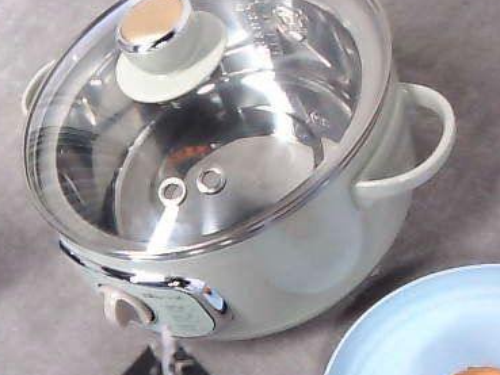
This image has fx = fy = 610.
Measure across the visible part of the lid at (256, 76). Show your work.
Real span: about 23.0 cm
Edge pixels: (37, 201), (378, 7)
Apparent span = sqrt((378 - 37)^2 + (201 - 7)^2) = 392 px
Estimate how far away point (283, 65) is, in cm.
44.4
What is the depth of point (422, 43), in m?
0.497
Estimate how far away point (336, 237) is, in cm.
34.0
